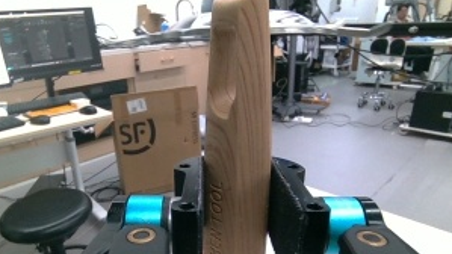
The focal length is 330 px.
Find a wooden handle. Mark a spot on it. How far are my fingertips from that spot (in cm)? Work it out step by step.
Where the fingertips would meet: pixel (232, 191), depth ~ 11.4 cm
Wooden handle: pixel (238, 106), depth ~ 8.6 cm
Forward = object depth - fingertip depth = 8.6 - 11.4 = -2.8 cm
Right of the fingertips ~ -0.1 cm
Down from the fingertips ~ -2.4 cm
Straight-line distance = sqrt(forward**2 + right**2 + down**2) = sqrt((-2.8)**2 + (-0.1)**2 + (-2.4)**2) = 3.7 cm
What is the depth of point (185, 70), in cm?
309.9
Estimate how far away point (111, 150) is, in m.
2.780
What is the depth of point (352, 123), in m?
3.355
